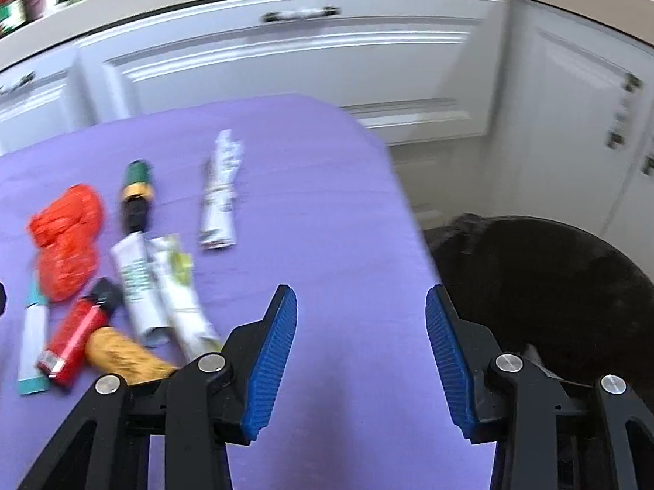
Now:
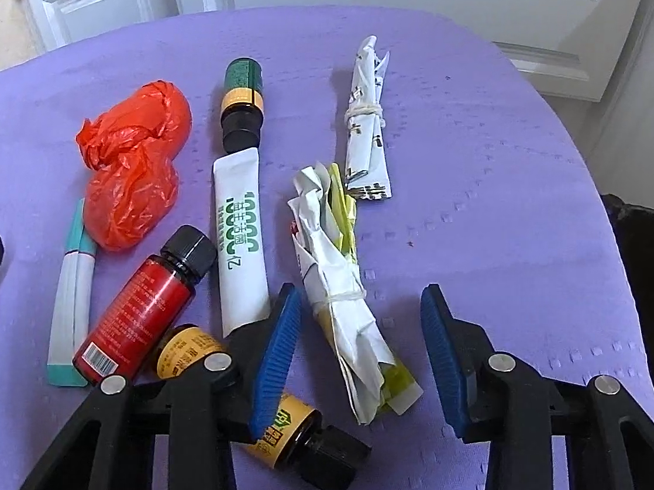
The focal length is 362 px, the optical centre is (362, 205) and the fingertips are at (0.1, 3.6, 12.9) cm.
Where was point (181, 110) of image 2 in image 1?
[96, 204]
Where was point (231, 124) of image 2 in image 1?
[131, 209]
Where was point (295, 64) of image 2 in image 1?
[179, 159]
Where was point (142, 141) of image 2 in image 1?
[71, 226]
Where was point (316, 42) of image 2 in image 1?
[195, 139]
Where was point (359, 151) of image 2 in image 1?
[212, 217]
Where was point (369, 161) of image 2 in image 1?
[219, 222]
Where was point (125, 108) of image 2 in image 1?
[58, 204]
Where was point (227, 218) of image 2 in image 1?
[128, 275]
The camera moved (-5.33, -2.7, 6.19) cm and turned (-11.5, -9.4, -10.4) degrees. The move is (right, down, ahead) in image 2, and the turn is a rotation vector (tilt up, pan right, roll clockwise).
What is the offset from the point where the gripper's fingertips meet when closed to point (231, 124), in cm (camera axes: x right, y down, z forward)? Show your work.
In image 1: (131, 209)
Lens distortion: too large to triangulate
Depth by eye ~ 16.9 cm
Right of the camera ~ -6.5 cm
Down from the camera ~ -4.1 cm
From the fingertips = (right, down, depth) - fingertips = (-6.5, -4.1, 16.9) - (0.1, 3.6, 12.9) = (-6.6, -7.7, 4.0) cm
Would closing now pinch that exact spot? no
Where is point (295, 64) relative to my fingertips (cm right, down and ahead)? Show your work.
In image 1: (179, 159)
Lens distortion: too large to triangulate
Depth by eye ~ 23.6 cm
Right of the camera ~ -4.7 cm
Down from the camera ~ -9.8 cm
From the fingertips = (right, down, depth) - fingertips = (-4.7, -9.8, 23.6) - (0.1, 3.6, 12.9) = (-4.8, -13.4, 10.7) cm
Would closing now pinch that exact spot? no
